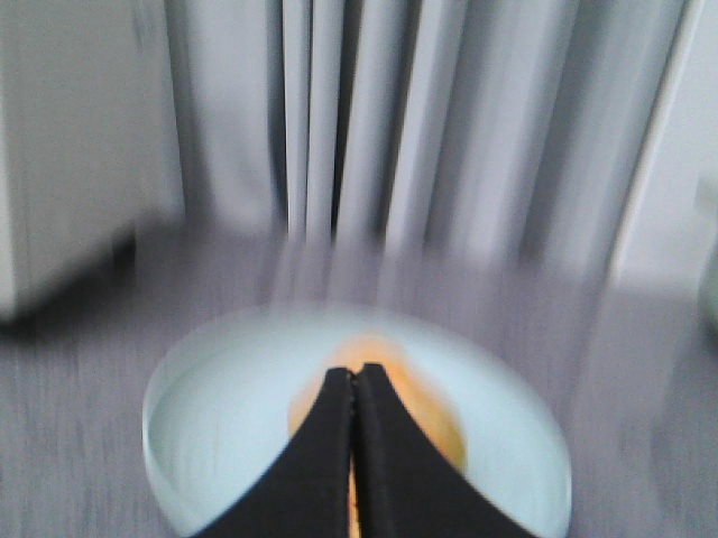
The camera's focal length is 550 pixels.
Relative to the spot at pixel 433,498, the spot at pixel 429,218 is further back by 0.580 meters.
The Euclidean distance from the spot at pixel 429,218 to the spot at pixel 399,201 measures 0.046 meters.
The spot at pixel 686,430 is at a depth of 0.338 meters.
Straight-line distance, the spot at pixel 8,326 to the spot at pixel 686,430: 0.421 meters.
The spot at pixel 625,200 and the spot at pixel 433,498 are 0.631 meters apart.
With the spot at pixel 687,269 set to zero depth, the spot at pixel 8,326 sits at -0.270 meters.
